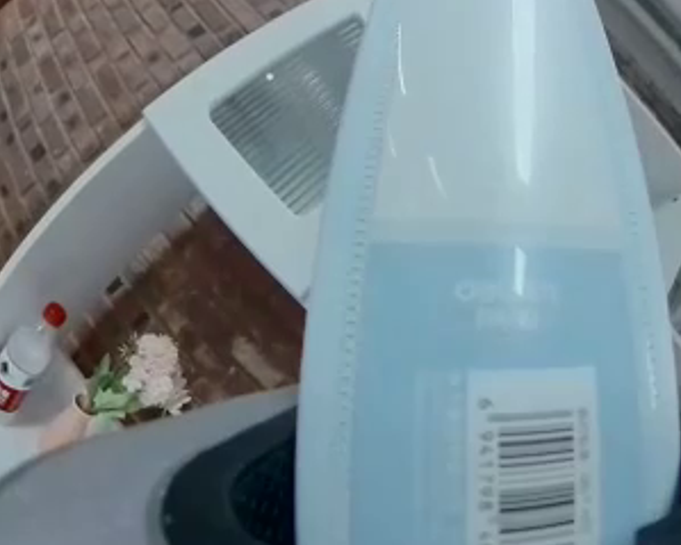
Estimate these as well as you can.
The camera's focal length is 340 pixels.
**Which lies at the greater depth: the spot at pixel [233, 58] or the spot at pixel [169, 74]?**
The spot at pixel [169, 74]

**Please report the distance between the lens and the case @ [486, 174]. Not visible? Then just say "skip".**
7.5 cm

**How far away from the viewer does the spot at pixel [215, 64] sit?**
39.5 cm

